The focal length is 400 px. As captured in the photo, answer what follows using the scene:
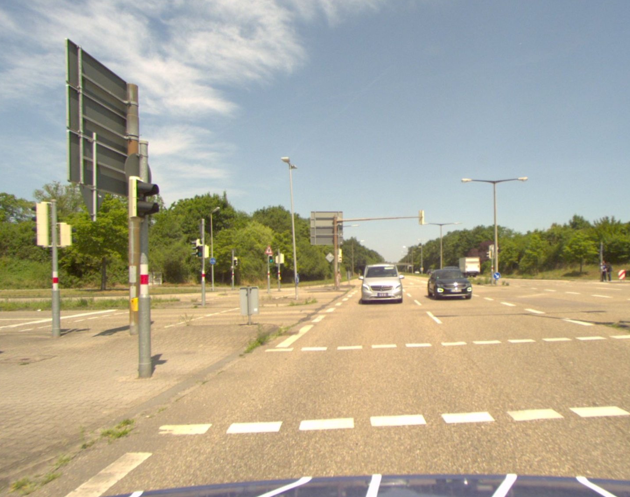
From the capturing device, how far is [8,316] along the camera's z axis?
61.0 ft

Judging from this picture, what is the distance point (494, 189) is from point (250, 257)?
31355 mm

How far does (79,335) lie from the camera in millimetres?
12467

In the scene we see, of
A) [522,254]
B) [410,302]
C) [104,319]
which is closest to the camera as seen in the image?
[104,319]

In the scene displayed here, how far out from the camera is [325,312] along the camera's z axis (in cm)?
1605

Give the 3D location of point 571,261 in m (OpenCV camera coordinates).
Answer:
(36.67, 1.74, 51.69)

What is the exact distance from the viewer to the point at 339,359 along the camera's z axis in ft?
24.3

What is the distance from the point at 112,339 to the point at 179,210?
52.3 meters

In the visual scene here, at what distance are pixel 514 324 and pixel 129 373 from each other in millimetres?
9343

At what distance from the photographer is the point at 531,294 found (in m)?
20.4

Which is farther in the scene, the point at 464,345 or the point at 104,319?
the point at 104,319

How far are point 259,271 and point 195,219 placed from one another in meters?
10.3

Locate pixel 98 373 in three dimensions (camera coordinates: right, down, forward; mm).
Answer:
(-3599, 2177, 7368)

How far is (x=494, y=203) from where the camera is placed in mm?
31632

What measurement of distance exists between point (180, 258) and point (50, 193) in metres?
20.2

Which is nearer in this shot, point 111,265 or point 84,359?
point 84,359

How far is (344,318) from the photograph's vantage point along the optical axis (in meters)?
13.6

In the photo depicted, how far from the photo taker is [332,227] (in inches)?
1295

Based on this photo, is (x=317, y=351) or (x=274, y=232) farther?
(x=274, y=232)

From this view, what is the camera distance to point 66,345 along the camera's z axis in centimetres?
1085

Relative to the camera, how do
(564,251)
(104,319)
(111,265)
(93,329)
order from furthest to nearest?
(564,251), (111,265), (104,319), (93,329)

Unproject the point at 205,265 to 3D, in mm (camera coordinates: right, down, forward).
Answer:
(-11848, 2109, 47566)

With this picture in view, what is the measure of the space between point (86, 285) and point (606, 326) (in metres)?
43.1
